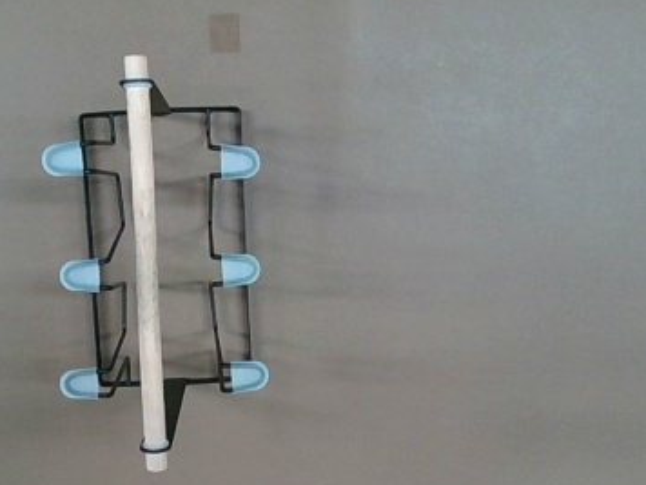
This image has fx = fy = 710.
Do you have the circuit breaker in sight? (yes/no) no
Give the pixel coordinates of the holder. (240, 271)
